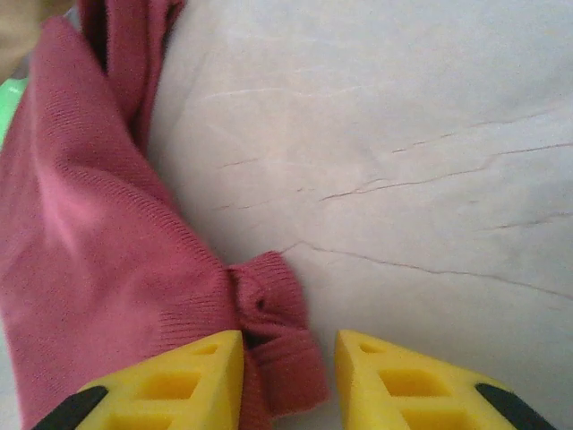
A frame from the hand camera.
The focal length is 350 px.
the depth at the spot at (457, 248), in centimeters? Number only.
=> 8.9
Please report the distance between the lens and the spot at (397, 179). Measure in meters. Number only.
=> 0.099
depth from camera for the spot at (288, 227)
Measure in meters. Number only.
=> 0.123
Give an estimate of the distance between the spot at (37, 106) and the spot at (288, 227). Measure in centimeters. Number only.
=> 11.6
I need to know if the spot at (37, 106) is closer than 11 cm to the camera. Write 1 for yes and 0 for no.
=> 0
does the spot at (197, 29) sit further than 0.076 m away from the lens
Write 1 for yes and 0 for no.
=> 1
